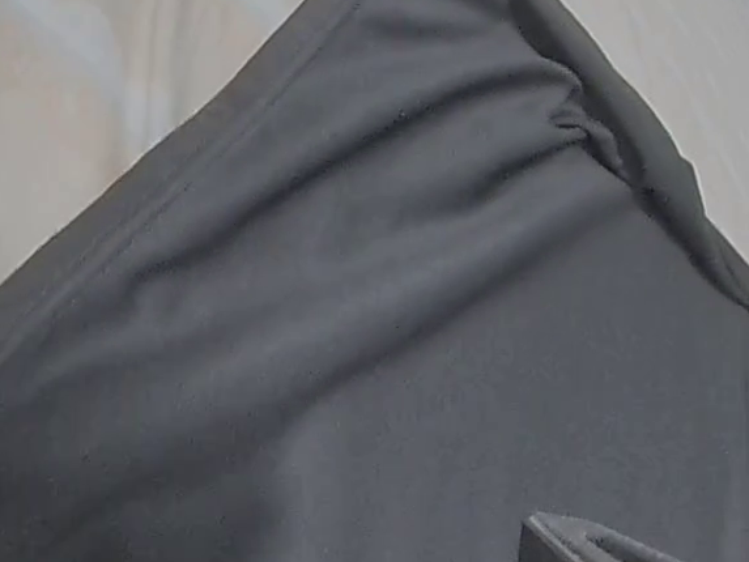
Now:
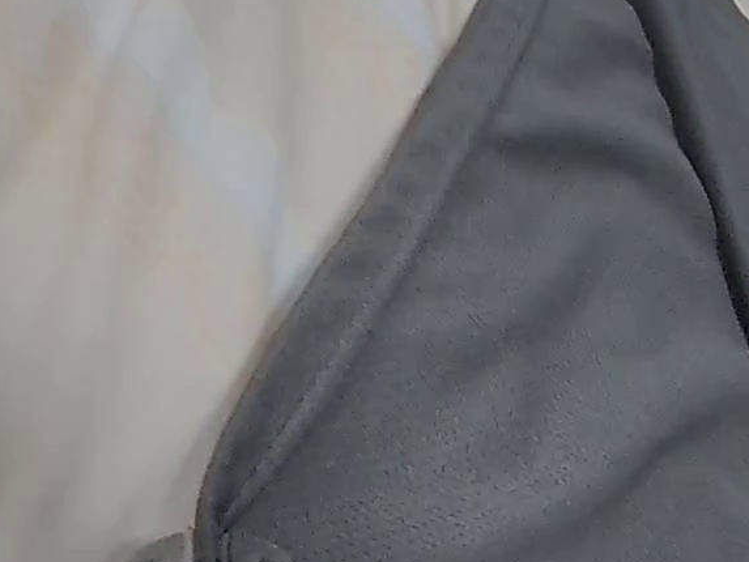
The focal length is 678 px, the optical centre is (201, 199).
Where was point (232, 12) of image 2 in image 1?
out of view
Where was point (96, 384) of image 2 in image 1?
out of view
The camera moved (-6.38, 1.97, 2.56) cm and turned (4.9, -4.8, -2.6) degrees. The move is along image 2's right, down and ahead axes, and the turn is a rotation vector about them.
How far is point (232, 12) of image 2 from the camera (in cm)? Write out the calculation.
Same point in image 1: out of view, so can't triangulate
Estimated depth: about 13.0 cm
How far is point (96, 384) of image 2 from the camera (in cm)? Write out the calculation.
Same point in image 1: out of view, so can't triangulate
Estimated depth: about 9.4 cm
